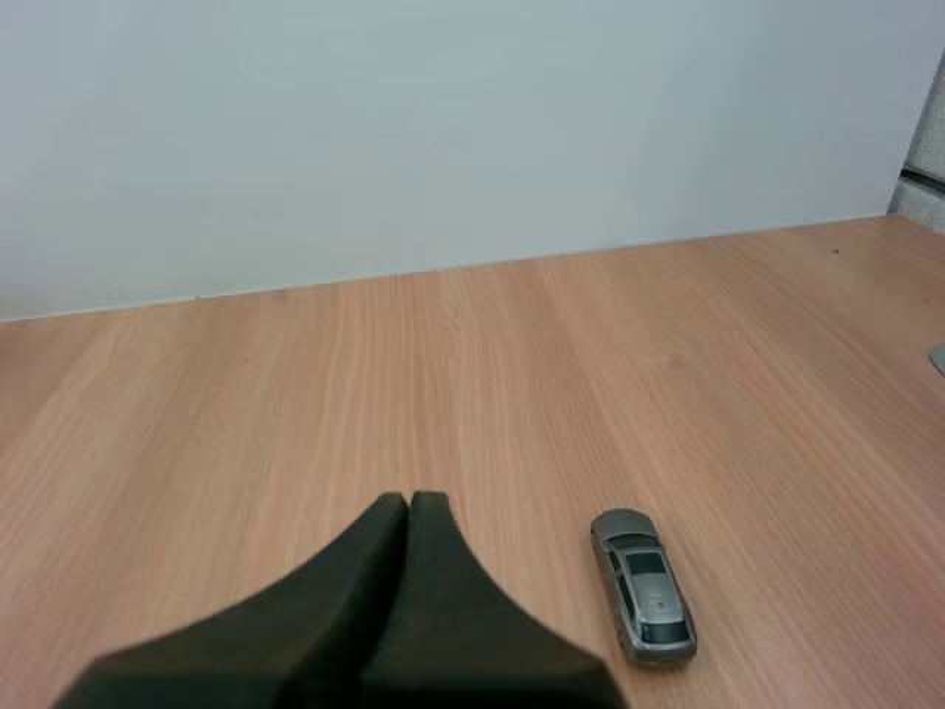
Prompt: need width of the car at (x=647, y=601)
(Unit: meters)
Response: approximately 0.026 meters

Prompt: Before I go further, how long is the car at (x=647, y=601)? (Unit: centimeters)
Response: approximately 6.6 centimeters

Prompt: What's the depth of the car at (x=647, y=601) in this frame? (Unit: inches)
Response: approximately 8.3 inches

